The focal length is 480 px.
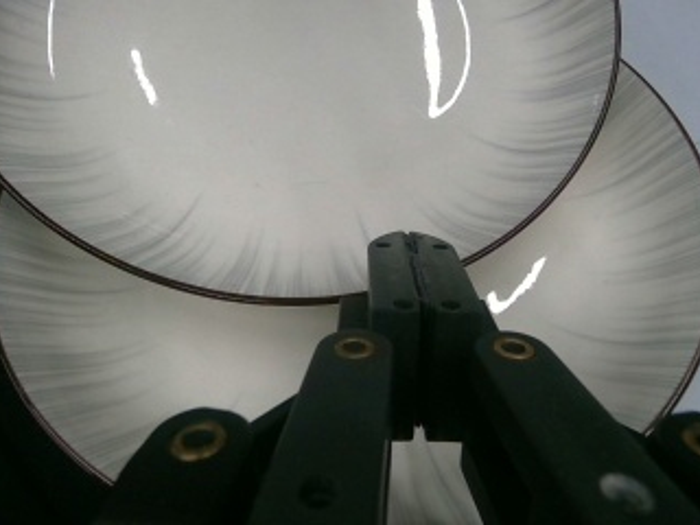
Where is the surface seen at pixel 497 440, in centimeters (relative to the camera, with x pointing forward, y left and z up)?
(6.4, -2.0, -2.4)

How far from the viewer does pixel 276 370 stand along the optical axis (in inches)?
5.11

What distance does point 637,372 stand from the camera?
0.343 ft

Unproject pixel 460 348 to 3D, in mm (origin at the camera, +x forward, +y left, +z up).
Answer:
(73, -17, -13)

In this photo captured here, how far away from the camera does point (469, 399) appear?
0.07 meters

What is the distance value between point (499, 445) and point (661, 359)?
61 mm

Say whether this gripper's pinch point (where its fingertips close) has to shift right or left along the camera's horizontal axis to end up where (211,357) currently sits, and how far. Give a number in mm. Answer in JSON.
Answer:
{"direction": "left", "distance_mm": 51}

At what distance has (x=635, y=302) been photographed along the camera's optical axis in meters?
0.12

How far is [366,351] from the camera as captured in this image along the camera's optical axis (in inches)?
2.70

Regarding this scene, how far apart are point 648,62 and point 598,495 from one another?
0.737 feet

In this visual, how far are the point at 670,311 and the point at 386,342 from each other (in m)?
0.08

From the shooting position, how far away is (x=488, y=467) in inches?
2.59

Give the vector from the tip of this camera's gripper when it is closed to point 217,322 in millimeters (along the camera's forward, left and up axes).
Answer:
(25, 51, -11)

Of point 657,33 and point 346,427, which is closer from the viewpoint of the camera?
point 346,427

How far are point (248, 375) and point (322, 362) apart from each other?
72mm

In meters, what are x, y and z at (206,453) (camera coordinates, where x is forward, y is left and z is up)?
(0.054, 0.016, -0.022)

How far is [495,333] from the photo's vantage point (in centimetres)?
7.0

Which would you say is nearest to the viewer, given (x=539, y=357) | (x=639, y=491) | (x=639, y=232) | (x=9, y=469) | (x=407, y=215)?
(x=639, y=491)

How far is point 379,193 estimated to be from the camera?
157mm

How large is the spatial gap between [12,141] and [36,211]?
1.01 inches

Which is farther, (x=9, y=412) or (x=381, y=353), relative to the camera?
(x=9, y=412)

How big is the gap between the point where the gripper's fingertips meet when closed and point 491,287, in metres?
0.04

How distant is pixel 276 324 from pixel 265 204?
0.04 meters

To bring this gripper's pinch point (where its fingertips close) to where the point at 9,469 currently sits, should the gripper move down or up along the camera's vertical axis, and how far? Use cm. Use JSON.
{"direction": "down", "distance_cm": 6.8}

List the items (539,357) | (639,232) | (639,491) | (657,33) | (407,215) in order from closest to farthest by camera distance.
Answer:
(639,491), (539,357), (639,232), (407,215), (657,33)

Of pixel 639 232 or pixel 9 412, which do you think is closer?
pixel 639 232

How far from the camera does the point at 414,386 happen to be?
78 mm
